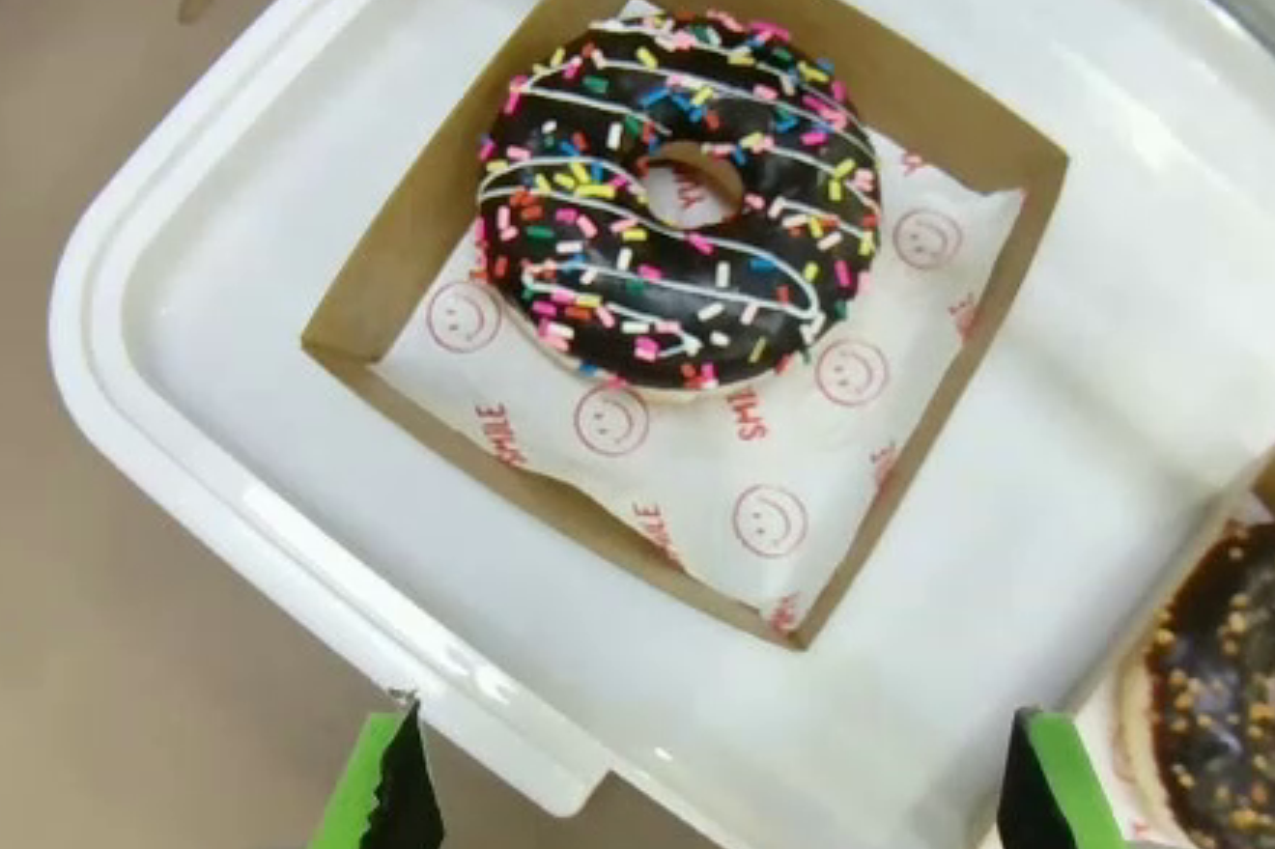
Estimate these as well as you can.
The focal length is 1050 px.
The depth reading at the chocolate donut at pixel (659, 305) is 22 cm.
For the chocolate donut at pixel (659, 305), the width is 9 cm.
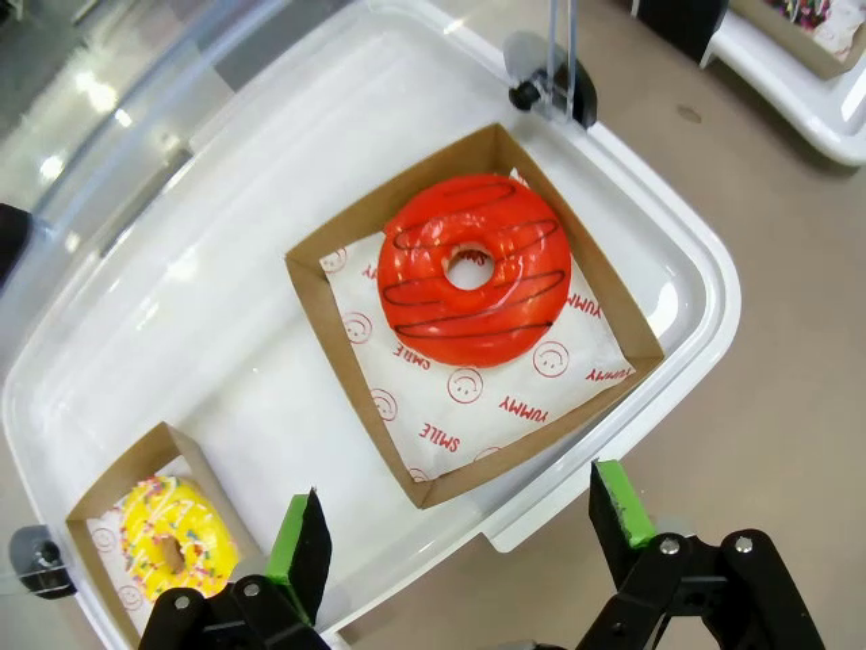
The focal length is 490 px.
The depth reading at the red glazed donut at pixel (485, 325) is 21 cm.
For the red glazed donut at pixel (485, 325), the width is 9 cm.
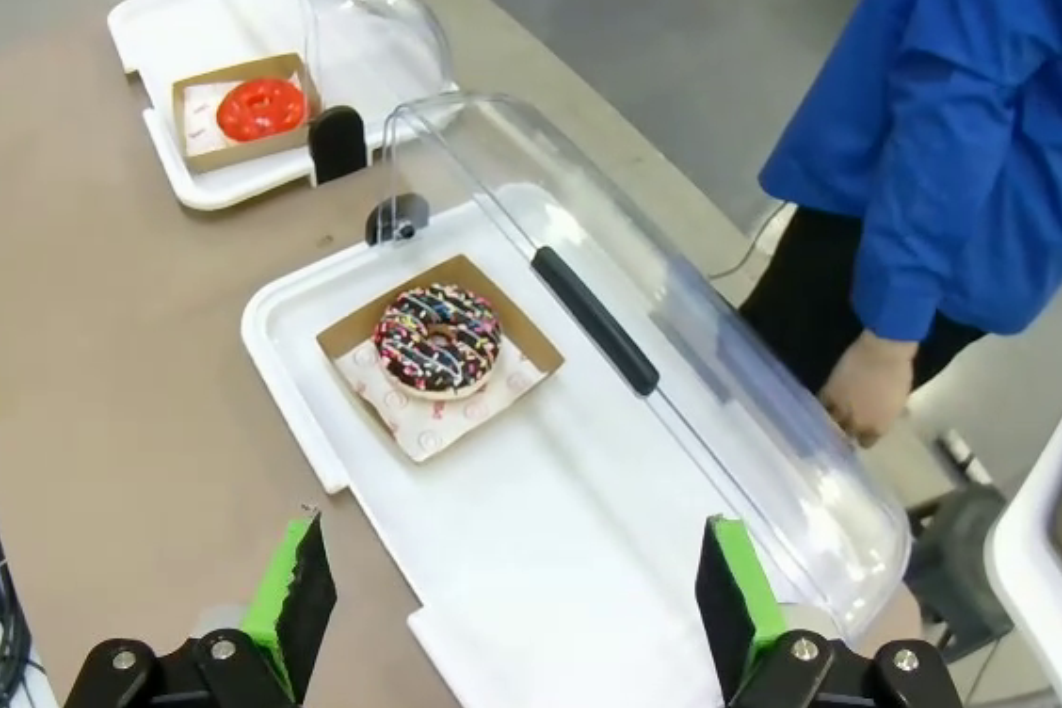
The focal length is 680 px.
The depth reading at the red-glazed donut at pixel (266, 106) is 62 cm.
